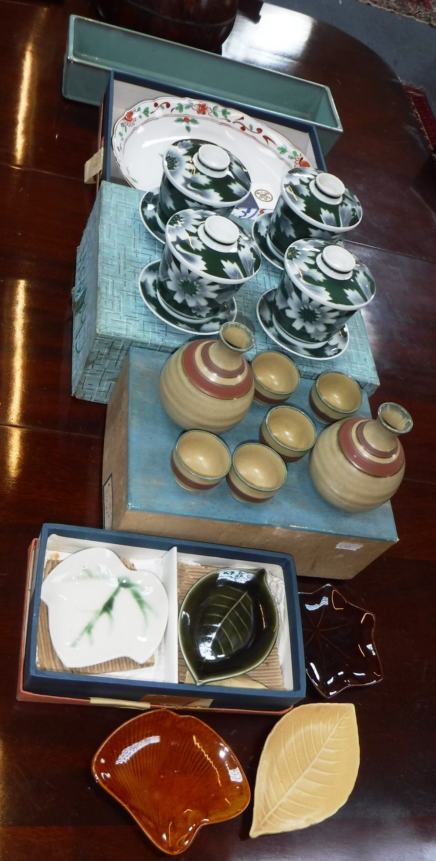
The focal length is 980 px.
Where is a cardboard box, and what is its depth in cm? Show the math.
Pixel: (131, 316)
Endpoints: (76, 280), (374, 367)
Size in pixels = sqrt((374 - 76)**2 + (367 - 280)**2) = 310 px
True size ~ 30.8 cm
Depth = focal length * true size / size in pixels = 980 * 30.8 / 310 = 97.4 cm
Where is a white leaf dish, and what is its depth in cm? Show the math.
Pixel: (103, 609)
Endpoints: (41, 588), (164, 630)
Size in pixels = sqrt((164 - 41)**2 + (630 - 588)**2) = 130 px
True size ~ 10.6 cm
Depth = focal length * true size / size in pixels = 980 * 10.6 / 130 = 79.9 cm
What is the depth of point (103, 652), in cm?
79.1
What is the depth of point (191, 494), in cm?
84.9
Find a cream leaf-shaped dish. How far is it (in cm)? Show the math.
Pixel: (307, 768)
Endpoints: (267, 833), (345, 703)
Size in pixels = sqrt((345 - 267)**2 + (833 - 703)**2) = 152 px
True size ~ 12.4 cm
Depth = focal length * true size / size in pixels = 980 * 12.4 / 152 = 79.9 cm
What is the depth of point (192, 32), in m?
1.322
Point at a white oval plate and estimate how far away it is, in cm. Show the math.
Pixel: (203, 125)
Endpoints: (114, 128), (308, 163)
Size in pixels = sqrt((308 - 114)**2 + (163 - 128)**2) = 197 px
True size ~ 25.1 cm
Depth = focal length * true size / size in pixels = 980 * 25.1 / 197 = 124.9 cm
